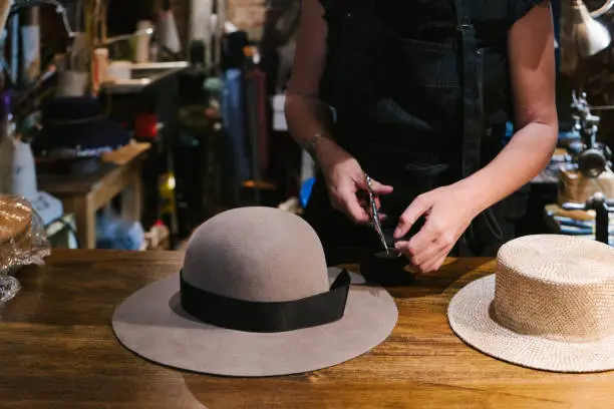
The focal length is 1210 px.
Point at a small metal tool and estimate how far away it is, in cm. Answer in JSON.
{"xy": [377, 222], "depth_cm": 175.0}
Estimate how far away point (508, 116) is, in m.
2.00
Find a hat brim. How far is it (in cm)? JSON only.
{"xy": [247, 349], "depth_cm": 149.9}
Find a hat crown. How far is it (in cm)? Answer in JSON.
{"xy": [256, 256], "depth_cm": 153.5}
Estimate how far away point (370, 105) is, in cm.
203.6
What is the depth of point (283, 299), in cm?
154.7
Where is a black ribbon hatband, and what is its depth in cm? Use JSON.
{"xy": [266, 310], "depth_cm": 153.5}
